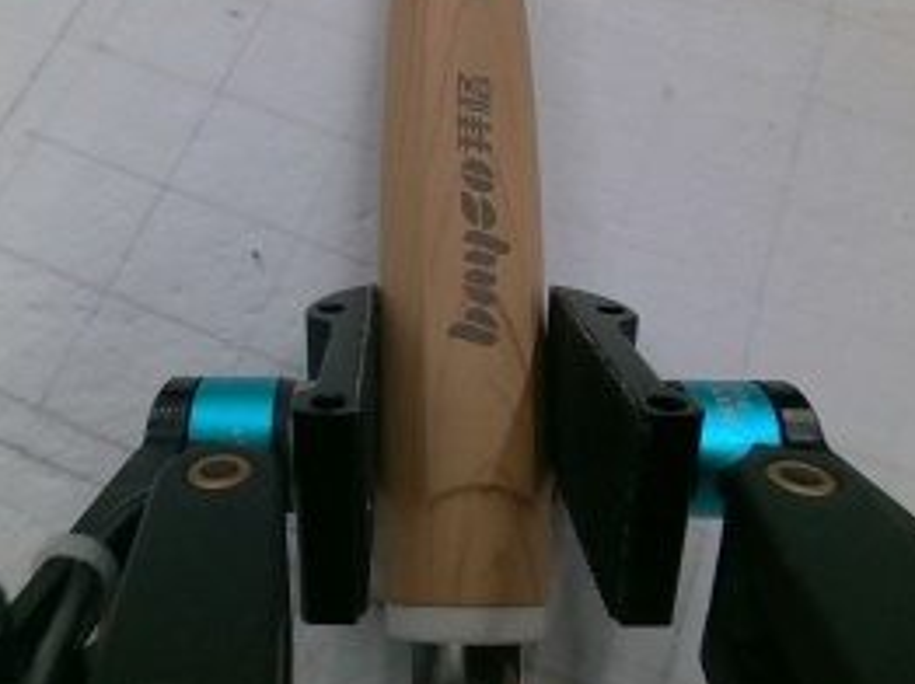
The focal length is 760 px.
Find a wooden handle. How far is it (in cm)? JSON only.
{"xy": [466, 483], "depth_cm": 8.1}
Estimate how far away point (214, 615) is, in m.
0.051
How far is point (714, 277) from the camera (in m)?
0.123
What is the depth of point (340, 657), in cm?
9.8
